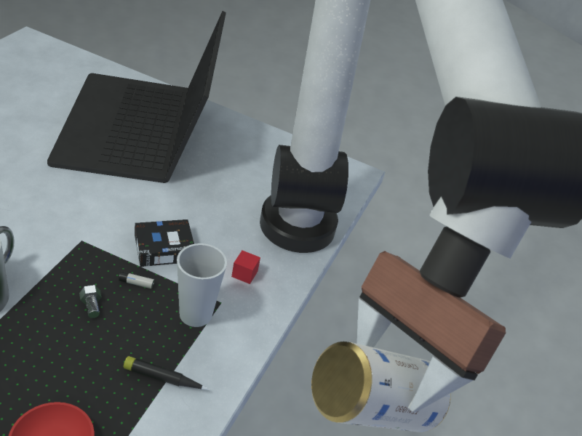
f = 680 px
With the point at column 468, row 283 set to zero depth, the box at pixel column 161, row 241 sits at 48.0 cm.
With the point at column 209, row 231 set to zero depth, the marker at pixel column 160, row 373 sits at -23.8 cm.
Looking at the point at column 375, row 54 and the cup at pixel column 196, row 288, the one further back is the point at column 375, row 54.
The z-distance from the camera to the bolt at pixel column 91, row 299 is 95.7 cm.
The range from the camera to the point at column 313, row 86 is 99.1 cm.
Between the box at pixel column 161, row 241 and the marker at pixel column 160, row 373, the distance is 23.4 cm.
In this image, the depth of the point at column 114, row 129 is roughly 127.1 cm.
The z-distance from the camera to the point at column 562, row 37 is 401.5 cm.
